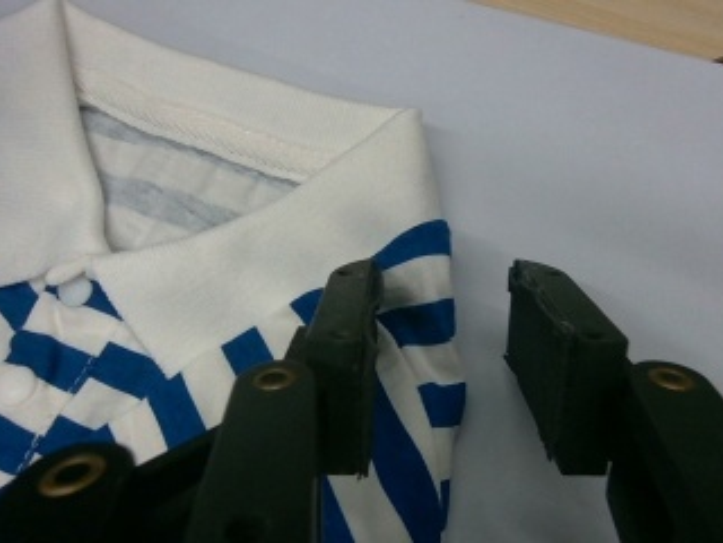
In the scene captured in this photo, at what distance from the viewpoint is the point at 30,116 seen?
0.14m

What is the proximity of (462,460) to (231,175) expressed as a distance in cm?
9.2

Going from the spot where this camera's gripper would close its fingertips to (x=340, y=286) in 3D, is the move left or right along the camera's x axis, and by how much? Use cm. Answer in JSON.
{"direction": "left", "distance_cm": 2.2}

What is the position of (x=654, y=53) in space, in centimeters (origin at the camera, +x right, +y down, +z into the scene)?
(8.6, -6.4, 13.7)

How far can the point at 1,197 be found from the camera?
139 mm

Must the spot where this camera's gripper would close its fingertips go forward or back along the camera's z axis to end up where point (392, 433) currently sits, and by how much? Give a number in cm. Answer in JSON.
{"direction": "back", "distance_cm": 2.6}

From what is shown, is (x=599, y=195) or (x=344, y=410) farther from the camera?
(x=599, y=195)

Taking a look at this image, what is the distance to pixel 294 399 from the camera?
63 millimetres

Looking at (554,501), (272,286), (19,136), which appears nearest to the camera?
(554,501)

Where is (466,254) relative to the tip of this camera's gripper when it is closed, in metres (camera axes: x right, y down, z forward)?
(0.007, -0.013, 0.007)

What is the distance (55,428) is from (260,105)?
0.09 meters

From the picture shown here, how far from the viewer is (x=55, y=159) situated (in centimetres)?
13.9

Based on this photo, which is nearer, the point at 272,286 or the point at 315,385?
the point at 315,385

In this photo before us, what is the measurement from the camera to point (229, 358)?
110mm

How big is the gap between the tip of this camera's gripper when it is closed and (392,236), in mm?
20

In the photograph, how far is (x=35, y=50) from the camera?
5.93 inches

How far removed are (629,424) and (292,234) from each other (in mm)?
82

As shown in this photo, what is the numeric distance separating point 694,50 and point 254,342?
181 mm

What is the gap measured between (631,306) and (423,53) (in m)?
0.10

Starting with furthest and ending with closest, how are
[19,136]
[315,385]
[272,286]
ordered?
[19,136] > [272,286] > [315,385]

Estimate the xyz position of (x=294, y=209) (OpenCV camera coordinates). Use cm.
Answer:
(-1.6, -1.5, 12.1)

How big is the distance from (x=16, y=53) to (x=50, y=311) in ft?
0.27

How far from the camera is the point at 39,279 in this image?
0.13m

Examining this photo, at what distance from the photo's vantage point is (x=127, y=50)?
0.508 ft

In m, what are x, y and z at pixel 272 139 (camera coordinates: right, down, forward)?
(-0.024, -0.036, 0.135)

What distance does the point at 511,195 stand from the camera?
0.12m
